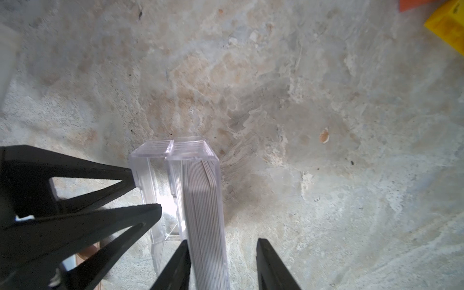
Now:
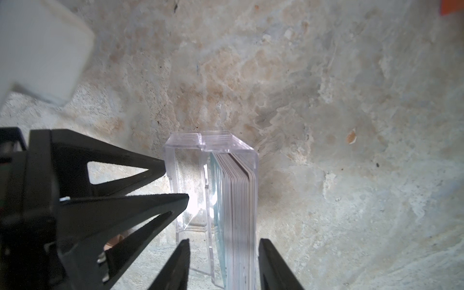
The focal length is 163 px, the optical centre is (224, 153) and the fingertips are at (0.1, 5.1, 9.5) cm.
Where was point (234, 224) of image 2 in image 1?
[200, 234]
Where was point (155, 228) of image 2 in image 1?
[125, 242]
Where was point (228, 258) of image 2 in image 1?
[198, 269]
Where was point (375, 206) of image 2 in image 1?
[353, 204]
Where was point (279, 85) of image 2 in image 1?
[249, 87]
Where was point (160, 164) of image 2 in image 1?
[130, 174]
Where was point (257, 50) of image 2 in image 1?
[225, 53]
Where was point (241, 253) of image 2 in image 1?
[210, 263]
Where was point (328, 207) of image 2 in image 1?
[307, 208]
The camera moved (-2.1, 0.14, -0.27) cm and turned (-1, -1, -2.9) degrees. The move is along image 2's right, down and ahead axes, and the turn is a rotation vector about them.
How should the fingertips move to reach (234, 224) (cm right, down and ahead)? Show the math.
Same point in image 1: (200, 234)
Lens distortion: small
Without the rotation = (200, 234) rotated by (1, 1, 2.9) degrees = (199, 229)
Shift in x = 199 − 234 = -35 px
Pixels from centre = 199 − 224 = -25 px
Depth = (focal length × move right − pixels from centre × move ahead) ÷ shift = (163 × (-2.1) − (-25) × (-0.27)) ÷ (-35) = (-342.3 − 6.75) ÷ (-35) = -349.05 ÷ (-35) = 10.0 cm
Right of the camera ≈ 0.6 cm
Down from the camera ≈ 4.0 cm
From the fingertips = (right, down, depth) − fingertips = (0.6, 4.0, 10.0) − (0.1, 5.1, 9.5) = (0.5, -1.1, 0.5) cm
Between the fingers? maybe
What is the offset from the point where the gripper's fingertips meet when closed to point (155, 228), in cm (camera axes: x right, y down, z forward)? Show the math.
Same point in image 1: (125, 242)
Lens distortion: small
Without the rotation = (125, 242) rotated by (1, 1, 2.9) degrees = (126, 233)
Shift in x = 126 − 155 = -29 px
Pixels from centre = 126 − 224 = -98 px
Depth = (focal length × move right − pixels from centre × move ahead) ÷ shift = (163 × (-2.1) − (-98) × (-0.27)) ÷ (-29) = (-342.3 − 26.46) ÷ (-29) = -368.76 ÷ (-29) = 12.7 cm
Right of the camera ≈ -5.4 cm
Down from the camera ≈ 5.4 cm
From the fingertips = (right, down, depth) − fingertips = (-5.4, 5.4, 12.7) − (0.1, 5.1, 9.5) = (-5.5, 0.3, 3.2) cm
Between the fingers? no
